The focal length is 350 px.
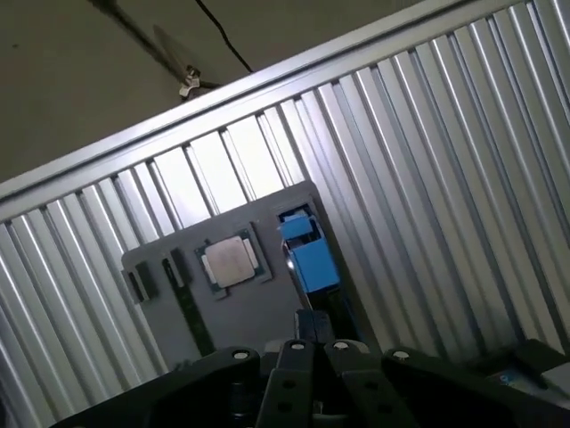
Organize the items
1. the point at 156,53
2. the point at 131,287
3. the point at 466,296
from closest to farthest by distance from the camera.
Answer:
the point at 131,287, the point at 466,296, the point at 156,53

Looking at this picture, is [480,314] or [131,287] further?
[480,314]

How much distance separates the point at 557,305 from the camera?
35.0 cm

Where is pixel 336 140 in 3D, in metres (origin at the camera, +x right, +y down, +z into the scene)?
(0.049, -0.076, 0.343)

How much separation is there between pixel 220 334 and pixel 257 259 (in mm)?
86

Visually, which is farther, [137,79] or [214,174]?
[137,79]

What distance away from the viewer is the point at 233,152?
1.129 ft

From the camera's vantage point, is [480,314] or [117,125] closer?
[480,314]

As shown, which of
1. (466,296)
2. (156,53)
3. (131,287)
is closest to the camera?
(131,287)

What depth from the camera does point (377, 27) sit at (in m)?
0.331

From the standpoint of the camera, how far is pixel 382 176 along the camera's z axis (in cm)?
34.4

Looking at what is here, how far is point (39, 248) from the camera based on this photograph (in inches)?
13.91

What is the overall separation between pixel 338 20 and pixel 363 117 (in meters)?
0.851

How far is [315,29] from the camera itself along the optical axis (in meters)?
1.033

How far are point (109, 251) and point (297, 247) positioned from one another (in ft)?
0.794

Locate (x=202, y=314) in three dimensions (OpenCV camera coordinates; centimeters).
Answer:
(-8.1, 9.4, 34.5)

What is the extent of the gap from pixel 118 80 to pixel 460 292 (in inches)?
42.88

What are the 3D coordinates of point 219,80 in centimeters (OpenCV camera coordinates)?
(-19.6, -40.8, 104.1)

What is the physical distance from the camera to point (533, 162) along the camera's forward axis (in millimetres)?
342

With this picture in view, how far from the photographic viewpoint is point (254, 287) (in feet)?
1.121

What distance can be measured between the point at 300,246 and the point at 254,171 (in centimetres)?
16.9

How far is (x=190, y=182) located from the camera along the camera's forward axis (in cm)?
34.5

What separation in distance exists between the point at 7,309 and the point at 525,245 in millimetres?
530
